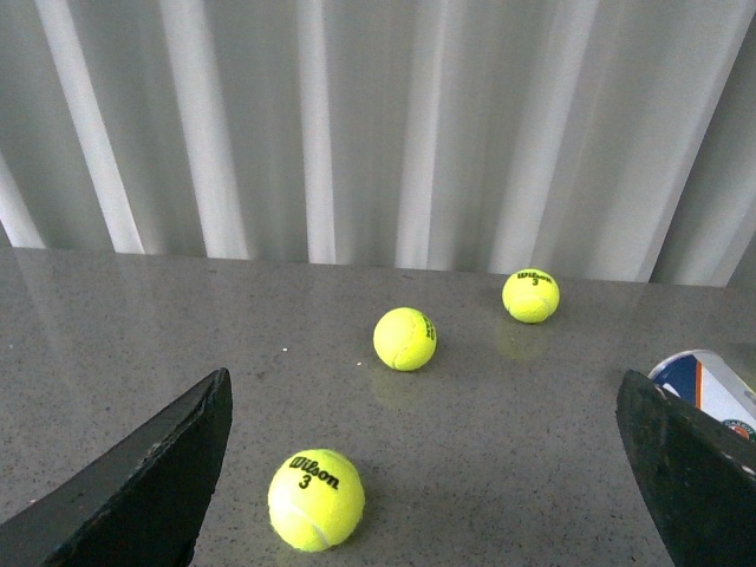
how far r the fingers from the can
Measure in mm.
about 356 millimetres
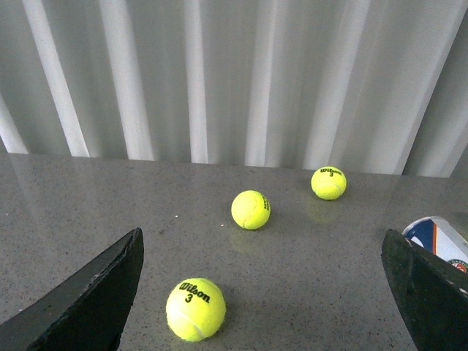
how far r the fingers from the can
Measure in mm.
about 359 millimetres
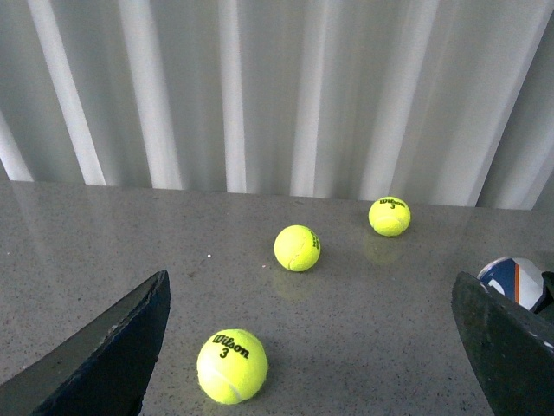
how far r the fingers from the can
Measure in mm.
about 342 millimetres
